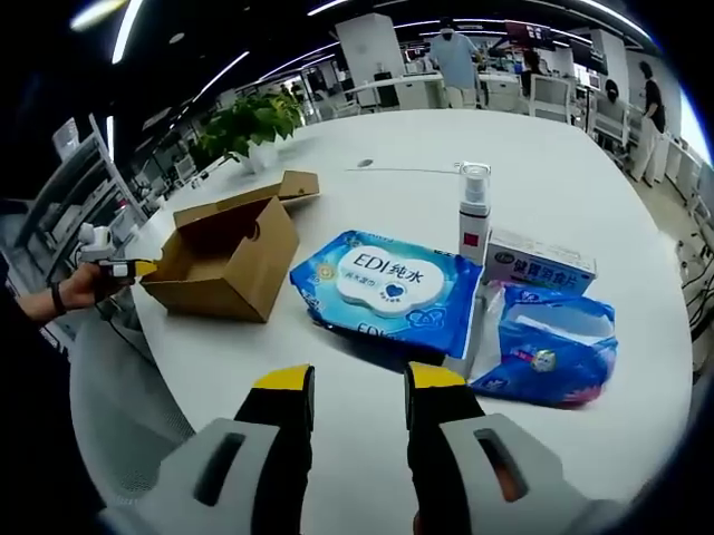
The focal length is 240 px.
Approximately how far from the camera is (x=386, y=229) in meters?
0.337

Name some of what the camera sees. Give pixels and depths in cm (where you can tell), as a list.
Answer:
- blue plastic bag [547,340]: 12.0 cm
- small white carton [541,268]: 16.5 cm
- box [223,262]
- spray bottle [474,212]: 18.6 cm

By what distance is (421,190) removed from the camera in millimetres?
384

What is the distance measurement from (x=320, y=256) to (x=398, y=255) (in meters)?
0.085

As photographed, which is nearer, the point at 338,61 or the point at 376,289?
the point at 376,289

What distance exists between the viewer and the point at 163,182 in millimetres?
4077

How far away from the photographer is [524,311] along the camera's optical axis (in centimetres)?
14.3

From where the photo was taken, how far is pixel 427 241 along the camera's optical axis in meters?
0.298

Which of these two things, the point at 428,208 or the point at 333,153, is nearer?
the point at 428,208

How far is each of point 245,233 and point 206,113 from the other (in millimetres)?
6421

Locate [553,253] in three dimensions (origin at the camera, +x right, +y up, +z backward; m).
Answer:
(0.176, 0.009, -0.157)

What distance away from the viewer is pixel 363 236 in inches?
10.84

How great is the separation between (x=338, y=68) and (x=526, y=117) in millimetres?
5625

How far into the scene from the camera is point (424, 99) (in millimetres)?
2385

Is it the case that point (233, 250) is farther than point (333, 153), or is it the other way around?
point (333, 153)

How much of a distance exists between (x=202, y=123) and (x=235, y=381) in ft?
21.724

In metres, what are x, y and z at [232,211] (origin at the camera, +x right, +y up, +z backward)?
(-0.214, 0.090, -0.354)

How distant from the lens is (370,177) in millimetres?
462
